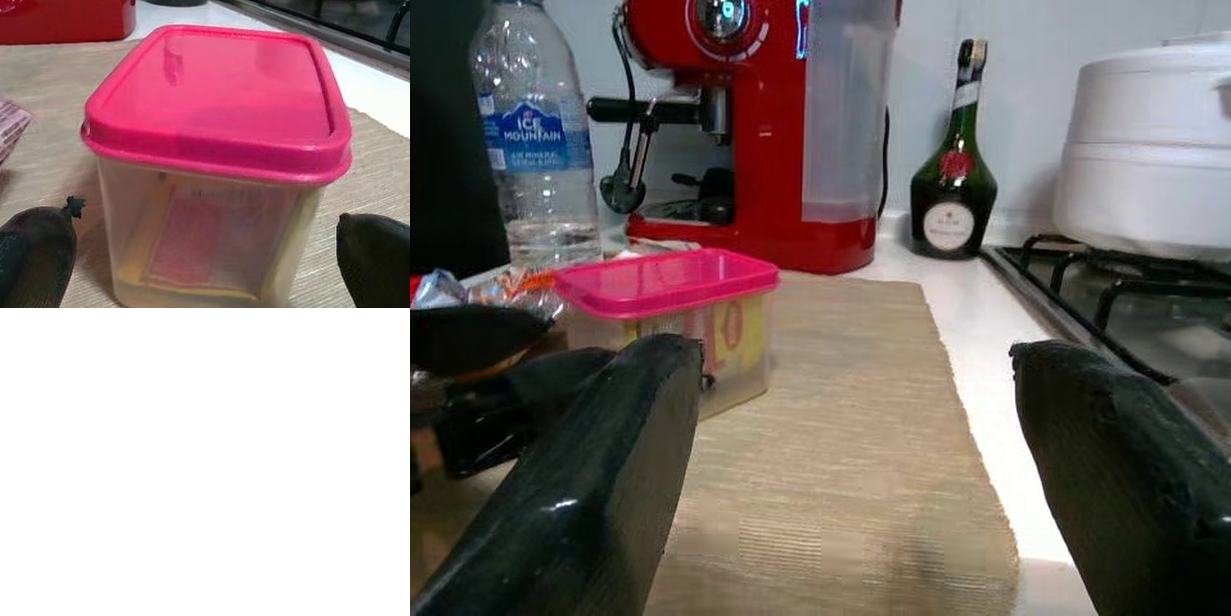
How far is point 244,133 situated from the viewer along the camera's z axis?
91 millimetres

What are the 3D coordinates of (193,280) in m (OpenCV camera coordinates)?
(-0.003, 0.035, 0.113)

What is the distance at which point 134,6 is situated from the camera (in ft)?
1.326

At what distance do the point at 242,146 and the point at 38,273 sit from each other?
48 millimetres

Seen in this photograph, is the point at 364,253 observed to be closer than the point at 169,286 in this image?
Yes

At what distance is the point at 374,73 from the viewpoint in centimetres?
35.0

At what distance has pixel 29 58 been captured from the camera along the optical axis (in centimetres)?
31.9

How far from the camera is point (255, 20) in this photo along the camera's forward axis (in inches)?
19.14

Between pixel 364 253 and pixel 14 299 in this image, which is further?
pixel 364 253

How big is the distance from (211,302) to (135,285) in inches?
0.88

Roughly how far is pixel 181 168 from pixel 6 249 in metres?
0.041

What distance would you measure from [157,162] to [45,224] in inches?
1.11

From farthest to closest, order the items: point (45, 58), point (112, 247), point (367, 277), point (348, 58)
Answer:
point (348, 58), point (45, 58), point (112, 247), point (367, 277)

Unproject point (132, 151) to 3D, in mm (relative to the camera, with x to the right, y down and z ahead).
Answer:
(-17, 0, 95)

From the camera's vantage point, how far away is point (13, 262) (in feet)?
0.211

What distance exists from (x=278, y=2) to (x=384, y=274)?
18.63 inches

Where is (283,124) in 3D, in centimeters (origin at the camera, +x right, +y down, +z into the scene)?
(1.8, -0.7, 9.8)

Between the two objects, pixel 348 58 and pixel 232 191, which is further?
pixel 348 58

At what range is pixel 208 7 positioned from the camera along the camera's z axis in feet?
1.734

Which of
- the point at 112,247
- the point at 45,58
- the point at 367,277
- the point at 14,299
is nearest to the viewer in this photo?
the point at 14,299

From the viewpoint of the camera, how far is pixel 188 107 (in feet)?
0.343

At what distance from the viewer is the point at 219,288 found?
4.46 inches
